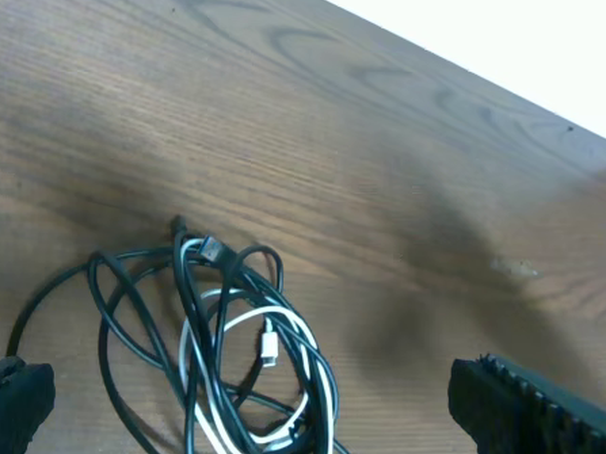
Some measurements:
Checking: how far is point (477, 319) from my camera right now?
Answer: around 438 millimetres
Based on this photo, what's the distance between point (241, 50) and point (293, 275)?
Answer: around 219 millimetres
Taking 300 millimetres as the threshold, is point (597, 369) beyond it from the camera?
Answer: yes
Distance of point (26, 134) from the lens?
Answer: around 261 millimetres
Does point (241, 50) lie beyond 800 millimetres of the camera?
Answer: no
